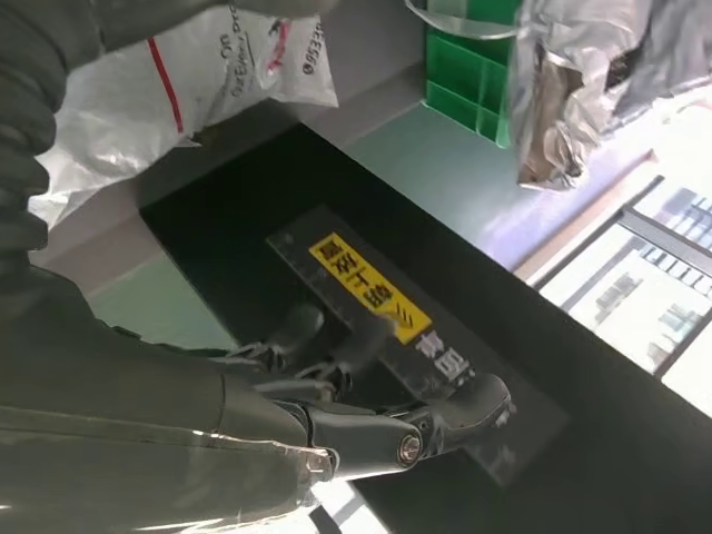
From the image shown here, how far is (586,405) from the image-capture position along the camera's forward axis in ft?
0.693

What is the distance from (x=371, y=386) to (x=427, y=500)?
0.190 feet

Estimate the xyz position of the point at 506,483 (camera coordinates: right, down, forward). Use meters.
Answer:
(0.064, 0.092, 0.199)

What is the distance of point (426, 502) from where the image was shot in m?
0.200

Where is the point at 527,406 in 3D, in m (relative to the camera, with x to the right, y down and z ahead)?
(0.079, 0.064, 0.215)

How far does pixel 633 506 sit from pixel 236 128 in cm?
34.0

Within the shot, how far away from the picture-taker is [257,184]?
1.088 ft

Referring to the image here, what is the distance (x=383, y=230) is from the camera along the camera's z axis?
11.41 inches

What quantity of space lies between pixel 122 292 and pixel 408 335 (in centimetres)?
31.4

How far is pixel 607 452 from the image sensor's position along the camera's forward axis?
199 mm

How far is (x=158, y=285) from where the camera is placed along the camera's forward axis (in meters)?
0.466

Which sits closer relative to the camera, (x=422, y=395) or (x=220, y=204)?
(x=422, y=395)

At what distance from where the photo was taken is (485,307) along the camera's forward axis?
24.9 cm

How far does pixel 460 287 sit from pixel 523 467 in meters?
0.096

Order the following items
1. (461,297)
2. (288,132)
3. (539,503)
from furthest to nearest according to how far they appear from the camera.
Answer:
(288,132) > (461,297) > (539,503)

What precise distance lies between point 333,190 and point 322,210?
0.018 meters

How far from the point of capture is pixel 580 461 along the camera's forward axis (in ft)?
0.651

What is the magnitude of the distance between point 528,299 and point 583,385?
0.166 feet

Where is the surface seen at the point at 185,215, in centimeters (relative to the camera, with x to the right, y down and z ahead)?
(-11.4, -3.4, 32.5)

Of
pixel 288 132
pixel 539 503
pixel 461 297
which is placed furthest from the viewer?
pixel 288 132

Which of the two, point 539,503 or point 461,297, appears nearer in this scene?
point 539,503

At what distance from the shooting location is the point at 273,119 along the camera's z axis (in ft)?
1.211

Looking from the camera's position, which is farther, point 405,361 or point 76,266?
point 76,266
